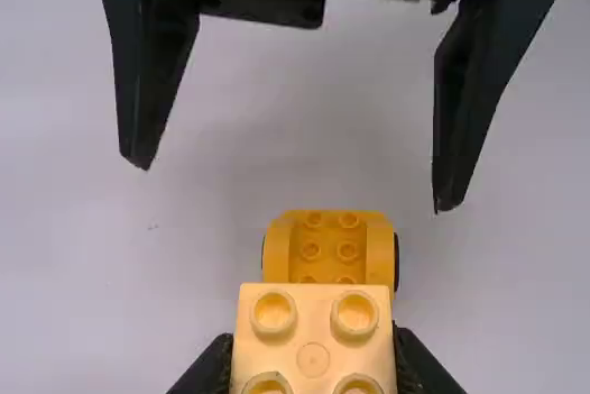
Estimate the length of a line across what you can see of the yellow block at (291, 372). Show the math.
Physical span ≈ 3.1 cm
Edges: (232, 372), (395, 372)
Span in pixels = 395 − 232 = 163 px
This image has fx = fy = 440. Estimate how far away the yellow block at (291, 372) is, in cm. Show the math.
Depth = focal length × physical span / span in pixels = 440 × 3.1 / 163 = 8.4 cm
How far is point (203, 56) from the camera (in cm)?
32.1
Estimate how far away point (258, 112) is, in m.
0.28
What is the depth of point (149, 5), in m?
0.12
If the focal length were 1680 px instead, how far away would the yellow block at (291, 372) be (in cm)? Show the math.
Depth = focal length × physical span / span in pixels = 1680 × 3.1 / 163 = 32.0 cm
